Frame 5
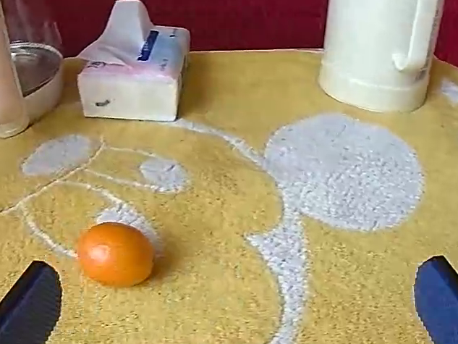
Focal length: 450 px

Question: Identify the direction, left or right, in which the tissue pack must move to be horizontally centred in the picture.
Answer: Right.

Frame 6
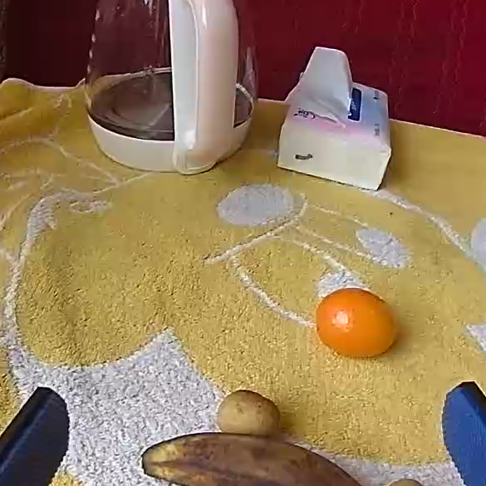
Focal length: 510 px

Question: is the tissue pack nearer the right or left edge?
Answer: Right.

